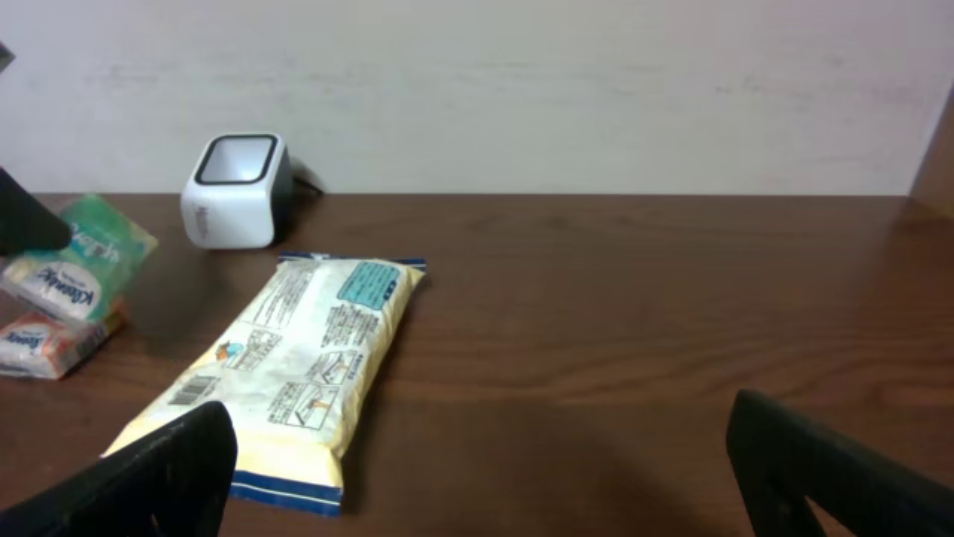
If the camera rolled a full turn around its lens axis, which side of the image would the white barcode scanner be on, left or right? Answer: Left
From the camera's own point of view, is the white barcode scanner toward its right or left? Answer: Left
